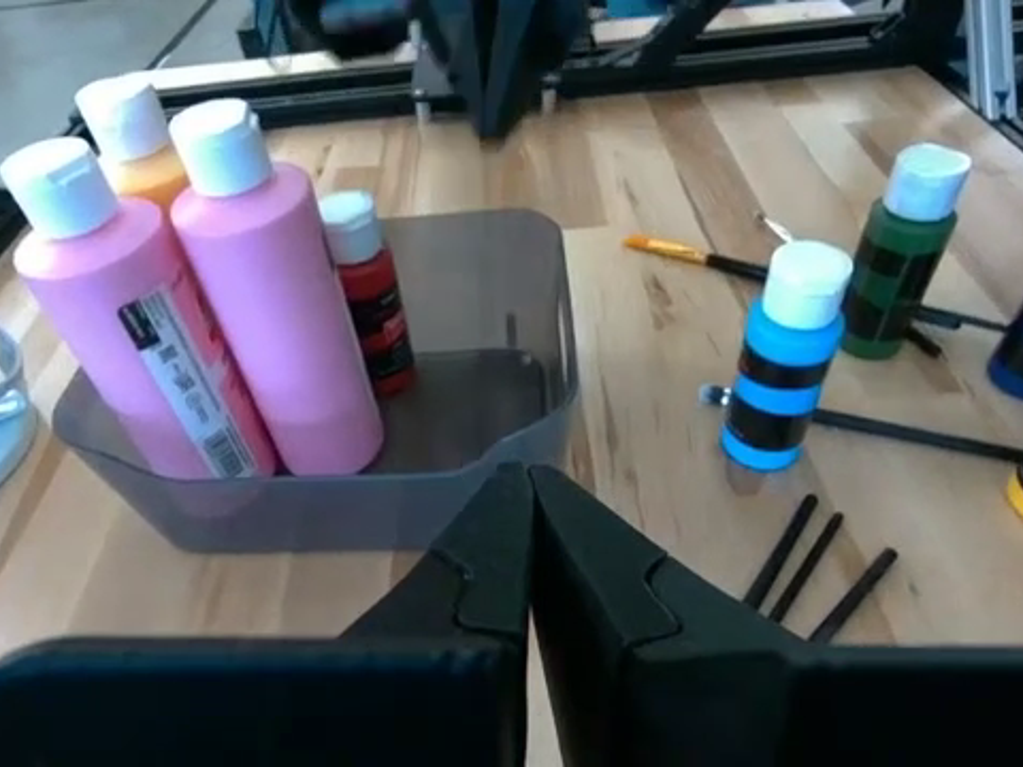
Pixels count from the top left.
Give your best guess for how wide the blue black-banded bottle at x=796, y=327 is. approximately 3.0 cm
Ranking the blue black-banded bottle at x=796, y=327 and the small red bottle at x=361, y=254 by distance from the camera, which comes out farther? the small red bottle
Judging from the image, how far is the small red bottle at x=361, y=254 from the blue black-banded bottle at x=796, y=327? approximately 17.5 cm
